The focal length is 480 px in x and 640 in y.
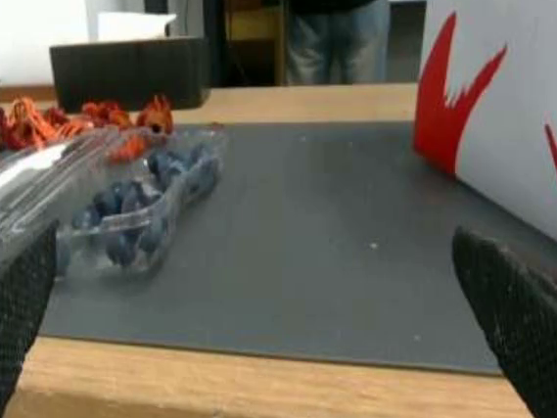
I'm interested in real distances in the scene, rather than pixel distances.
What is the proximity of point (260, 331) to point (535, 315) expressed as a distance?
0.517 ft

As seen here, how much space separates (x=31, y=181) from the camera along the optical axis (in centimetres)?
33.4

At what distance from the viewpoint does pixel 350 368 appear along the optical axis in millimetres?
219

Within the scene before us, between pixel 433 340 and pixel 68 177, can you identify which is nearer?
pixel 433 340

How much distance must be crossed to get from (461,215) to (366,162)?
0.399ft

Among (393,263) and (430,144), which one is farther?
(430,144)

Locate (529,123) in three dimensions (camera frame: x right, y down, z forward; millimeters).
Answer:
(150, -39, 310)

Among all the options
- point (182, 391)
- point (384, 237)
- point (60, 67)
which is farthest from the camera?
point (60, 67)

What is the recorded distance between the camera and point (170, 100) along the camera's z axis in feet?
2.291

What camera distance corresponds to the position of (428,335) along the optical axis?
9.40 inches

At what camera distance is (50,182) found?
329 millimetres

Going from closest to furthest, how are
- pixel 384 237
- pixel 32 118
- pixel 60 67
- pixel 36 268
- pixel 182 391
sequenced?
pixel 36 268, pixel 182 391, pixel 384 237, pixel 32 118, pixel 60 67

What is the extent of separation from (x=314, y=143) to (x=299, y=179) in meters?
0.106

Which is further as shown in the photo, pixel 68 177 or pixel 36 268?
pixel 68 177

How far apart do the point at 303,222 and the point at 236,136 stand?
23.1cm

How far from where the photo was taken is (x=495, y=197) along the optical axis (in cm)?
36.5

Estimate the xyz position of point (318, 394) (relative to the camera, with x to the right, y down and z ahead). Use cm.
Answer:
(1.7, 6.0, 20.6)

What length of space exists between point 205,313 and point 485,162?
0.735ft

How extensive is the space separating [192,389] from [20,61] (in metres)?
0.839

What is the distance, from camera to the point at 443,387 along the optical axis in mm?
211

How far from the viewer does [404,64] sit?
2.666 meters

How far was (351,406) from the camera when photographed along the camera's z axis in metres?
0.200

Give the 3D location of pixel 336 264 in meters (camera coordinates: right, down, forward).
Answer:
(0.034, 0.026, 0.297)
